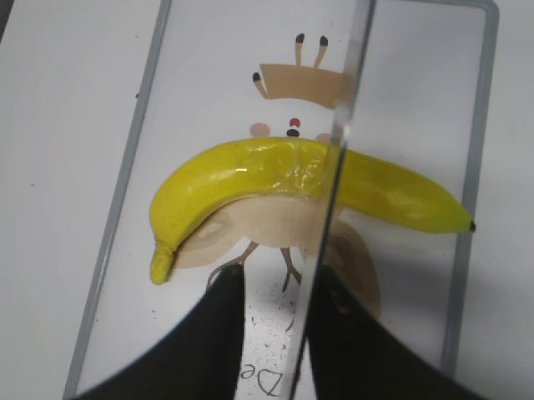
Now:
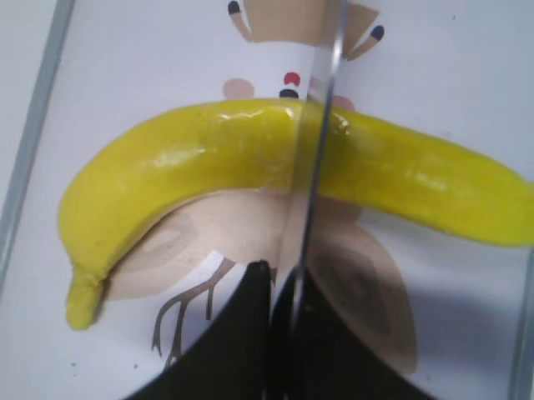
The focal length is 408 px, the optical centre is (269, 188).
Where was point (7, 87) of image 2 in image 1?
[112, 132]
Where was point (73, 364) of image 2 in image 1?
[153, 310]
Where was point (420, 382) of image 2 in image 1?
[381, 322]
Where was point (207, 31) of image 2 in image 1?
[239, 93]
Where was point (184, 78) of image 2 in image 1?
[224, 124]
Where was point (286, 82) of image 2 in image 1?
[291, 125]
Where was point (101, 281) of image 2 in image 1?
[173, 252]
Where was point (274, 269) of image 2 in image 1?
[284, 248]
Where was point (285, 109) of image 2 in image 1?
[290, 144]
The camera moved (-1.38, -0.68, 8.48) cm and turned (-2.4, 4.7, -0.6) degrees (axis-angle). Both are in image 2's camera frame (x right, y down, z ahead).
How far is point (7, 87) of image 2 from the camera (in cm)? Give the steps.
Match in image 1: (112, 132)
Lens distortion: small
Corrected for the turn = (112, 132) rotated by (2.4, -4.7, 0.6) degrees = (72, 110)
Parallax in x = 72 − 7 = 65 px
Pixels from centre = 72 − 269 = -197 px
Depth = (focal length × move right − pixels from centre × move ahead) / parallax = (408 × (-1.38) − (-197) × 8.48) / 65 = (-563.04 − (-1670.56)) / 65 = 1107.52 / 65 = 17.0 cm
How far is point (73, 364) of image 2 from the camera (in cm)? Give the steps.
Match in image 1: (153, 310)
Lens distortion: small
Corrected for the turn = (153, 310) rotated by (2.4, -4.7, 0.6) degrees = (116, 293)
Parallax in y = 293 − 364 = -71 px
Pixels from centre = 293 − 188 = 105 px
Depth = (focal length × move down − pixels from centre × move ahead) / parallax = (408 × (-0.68) − 105 × 8.48) / (-71) = (-277.44 − 890.4) / (-71) = -1167.84 / (-71) = 16.4 cm
